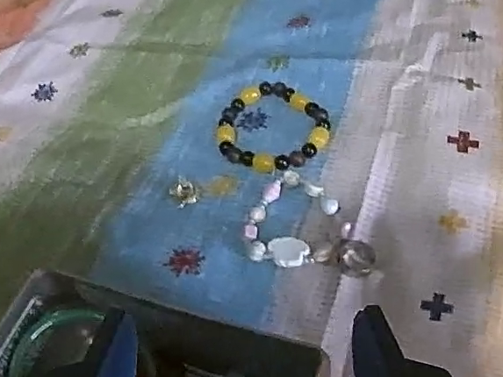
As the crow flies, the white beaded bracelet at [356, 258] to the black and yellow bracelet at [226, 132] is 13.2 cm.
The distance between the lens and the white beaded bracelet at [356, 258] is 28.7 cm.
